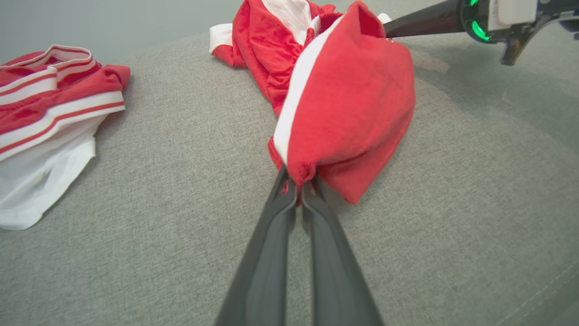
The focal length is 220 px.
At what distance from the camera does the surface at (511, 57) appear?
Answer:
15 cm
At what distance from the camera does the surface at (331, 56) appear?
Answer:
10 cm
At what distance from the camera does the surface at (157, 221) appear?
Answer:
13 cm
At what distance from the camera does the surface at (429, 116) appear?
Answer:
17 cm
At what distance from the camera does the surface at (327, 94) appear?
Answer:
10 cm
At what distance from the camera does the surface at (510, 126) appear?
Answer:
16 cm
